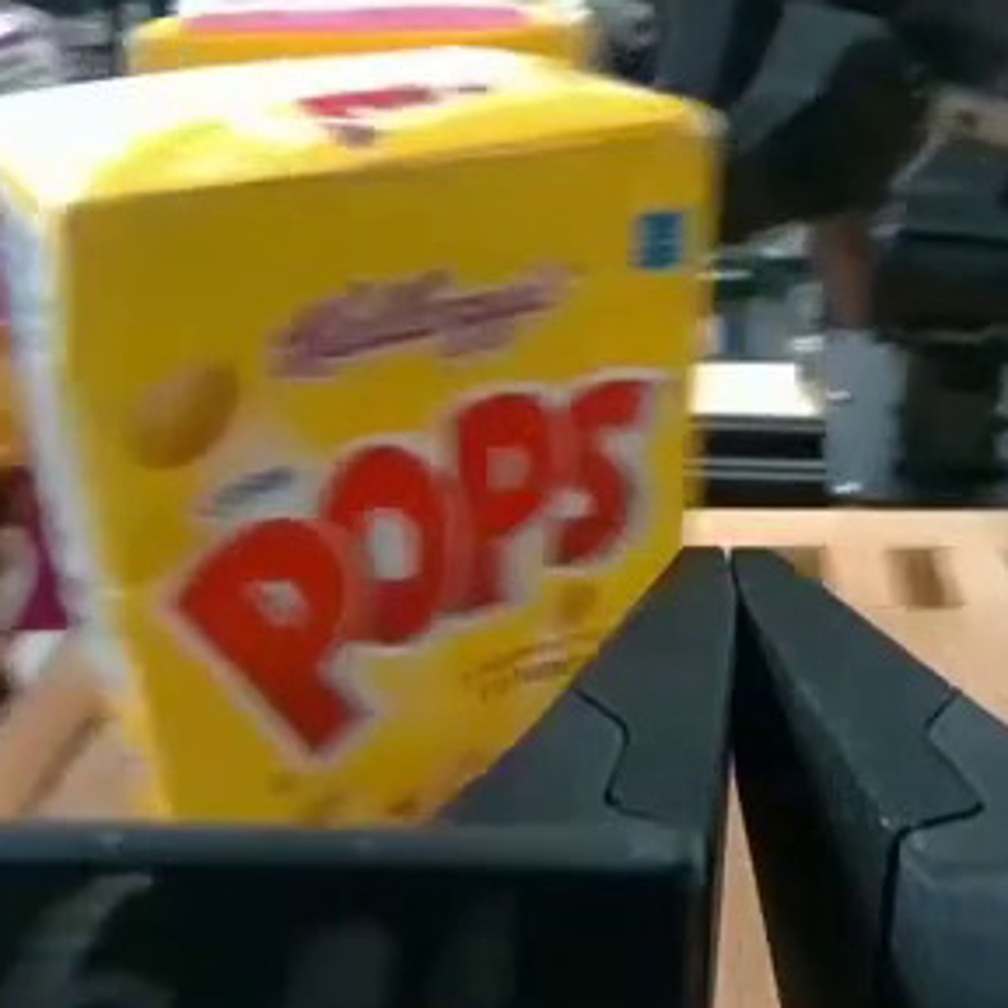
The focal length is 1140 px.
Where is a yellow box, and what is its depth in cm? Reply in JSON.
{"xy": [281, 26], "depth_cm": 17.5}
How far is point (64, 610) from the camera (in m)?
0.235
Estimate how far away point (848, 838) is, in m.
0.067
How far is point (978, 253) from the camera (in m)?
0.526
